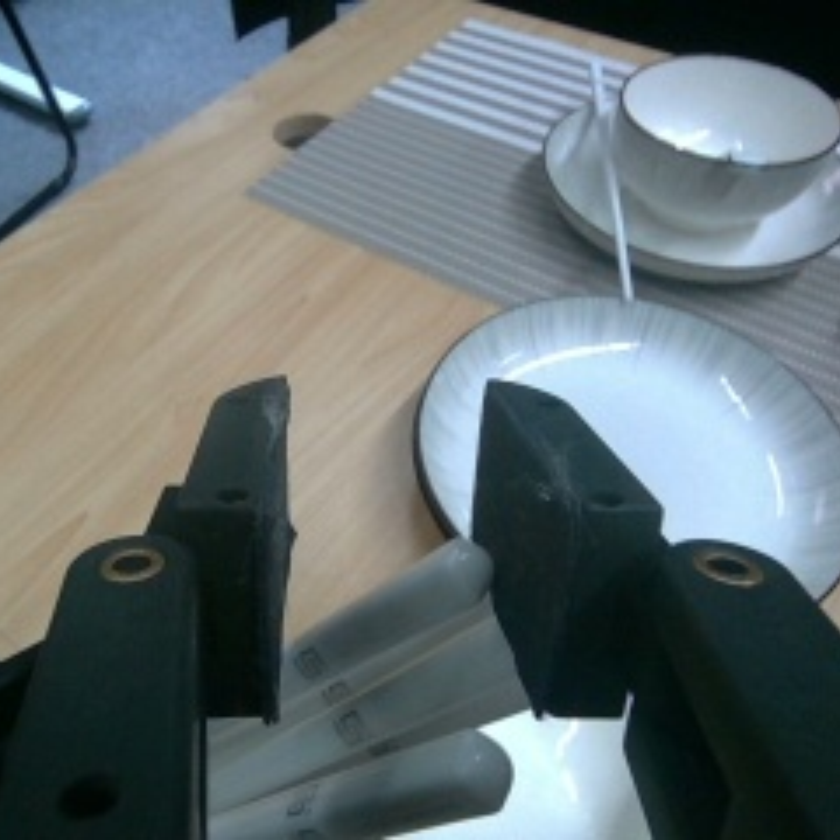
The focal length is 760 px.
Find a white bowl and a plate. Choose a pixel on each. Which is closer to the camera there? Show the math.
White bowl: pixel (729, 127), depth ≈ 45.3 cm
Plate: pixel (715, 425), depth ≈ 35.4 cm
Depths: 35.4 < 45.3
Closer: plate
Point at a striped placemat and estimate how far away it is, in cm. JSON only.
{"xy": [414, 180], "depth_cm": 50.6}
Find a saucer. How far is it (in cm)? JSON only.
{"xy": [761, 253], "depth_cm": 43.3}
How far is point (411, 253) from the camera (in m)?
0.461
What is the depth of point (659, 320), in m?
0.370
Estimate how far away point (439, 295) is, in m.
0.437
